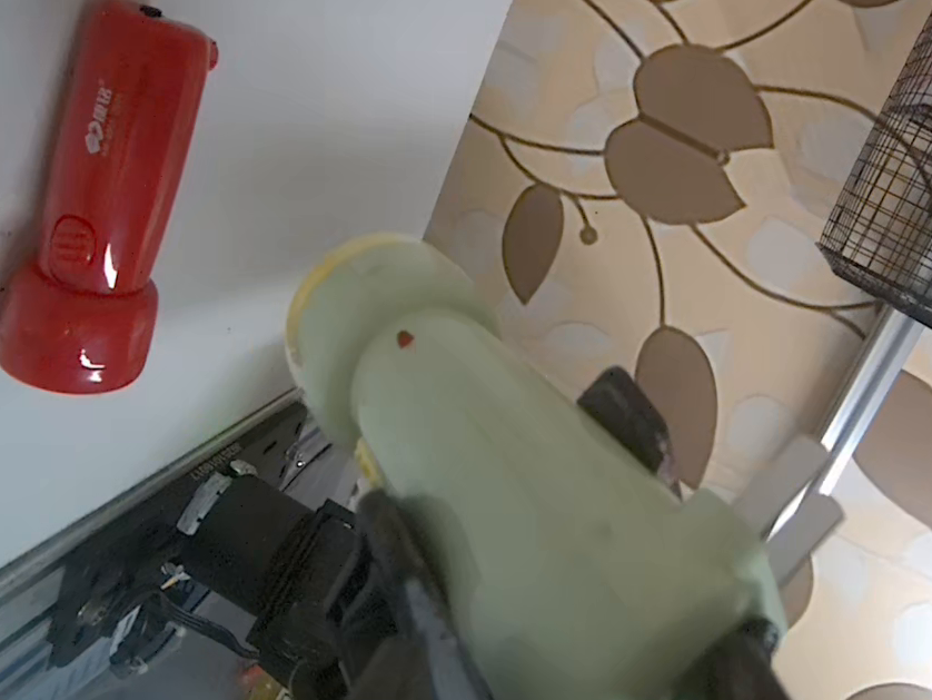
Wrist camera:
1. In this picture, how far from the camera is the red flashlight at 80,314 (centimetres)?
24.6 centimetres
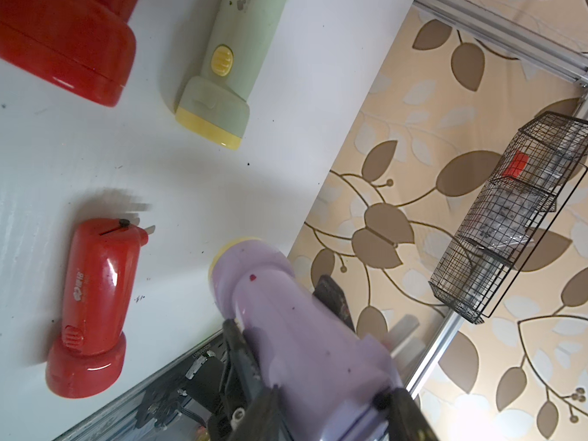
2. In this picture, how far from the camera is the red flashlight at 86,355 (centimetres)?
20.2 centimetres
